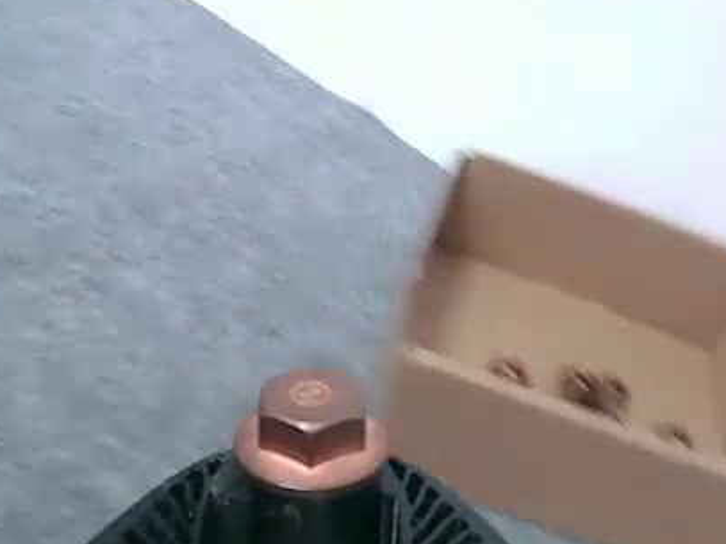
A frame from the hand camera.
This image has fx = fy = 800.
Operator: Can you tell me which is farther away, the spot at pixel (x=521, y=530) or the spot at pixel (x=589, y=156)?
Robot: the spot at pixel (x=589, y=156)
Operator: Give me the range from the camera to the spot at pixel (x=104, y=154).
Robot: 461 millimetres
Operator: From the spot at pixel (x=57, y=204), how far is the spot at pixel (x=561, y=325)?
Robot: 283 millimetres
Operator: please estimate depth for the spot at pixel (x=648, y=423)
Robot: 420 millimetres
